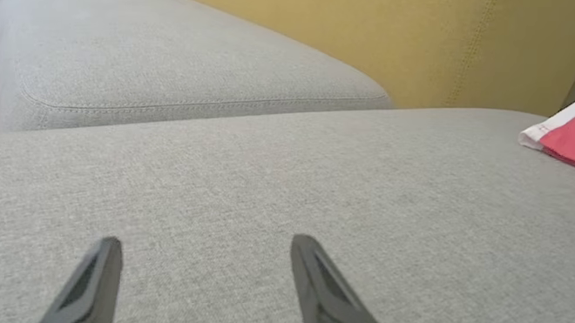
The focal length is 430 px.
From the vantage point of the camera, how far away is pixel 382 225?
0.215 m

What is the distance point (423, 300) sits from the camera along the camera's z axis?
0.171 meters

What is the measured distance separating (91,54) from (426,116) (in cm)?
40.0

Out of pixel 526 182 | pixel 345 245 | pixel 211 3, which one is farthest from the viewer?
pixel 211 3

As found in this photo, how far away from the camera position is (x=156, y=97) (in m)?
0.485

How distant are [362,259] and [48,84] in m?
0.430

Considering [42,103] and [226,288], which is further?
[42,103]

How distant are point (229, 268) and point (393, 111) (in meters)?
0.331

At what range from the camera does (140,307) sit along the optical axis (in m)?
0.134

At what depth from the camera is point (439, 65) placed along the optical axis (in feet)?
2.343

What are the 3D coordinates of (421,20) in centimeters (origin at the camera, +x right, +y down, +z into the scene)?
(19.9, -21.3, 72.9)

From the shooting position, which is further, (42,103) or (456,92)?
(456,92)

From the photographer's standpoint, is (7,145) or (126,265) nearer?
(126,265)

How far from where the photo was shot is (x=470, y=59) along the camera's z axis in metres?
0.695

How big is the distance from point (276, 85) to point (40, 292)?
0.480 metres

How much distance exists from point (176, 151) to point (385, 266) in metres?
0.141

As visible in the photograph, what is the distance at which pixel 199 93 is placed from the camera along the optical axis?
51.6cm

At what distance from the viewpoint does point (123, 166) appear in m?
0.228

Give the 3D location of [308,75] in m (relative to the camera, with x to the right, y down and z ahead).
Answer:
(0.027, -0.120, 0.636)

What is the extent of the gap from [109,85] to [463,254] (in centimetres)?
40.7

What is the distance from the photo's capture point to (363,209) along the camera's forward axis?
0.226 m

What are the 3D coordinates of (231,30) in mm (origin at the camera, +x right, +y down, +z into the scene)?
(-100, -227, 767)

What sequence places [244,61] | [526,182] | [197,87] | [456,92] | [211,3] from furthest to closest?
[211,3]
[456,92]
[244,61]
[197,87]
[526,182]
